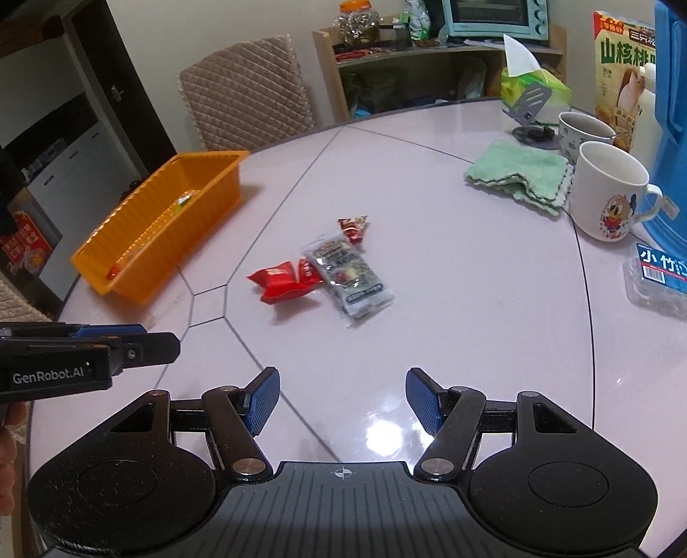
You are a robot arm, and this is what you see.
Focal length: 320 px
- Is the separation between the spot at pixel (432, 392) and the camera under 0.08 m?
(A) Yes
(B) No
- B
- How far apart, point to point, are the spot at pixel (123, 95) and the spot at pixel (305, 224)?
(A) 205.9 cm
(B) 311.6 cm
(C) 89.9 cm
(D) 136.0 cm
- B
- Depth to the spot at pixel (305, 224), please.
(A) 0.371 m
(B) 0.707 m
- A
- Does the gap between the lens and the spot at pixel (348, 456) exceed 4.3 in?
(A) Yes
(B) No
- A
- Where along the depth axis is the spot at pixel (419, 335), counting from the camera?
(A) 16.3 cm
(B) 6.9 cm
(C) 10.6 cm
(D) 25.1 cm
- D
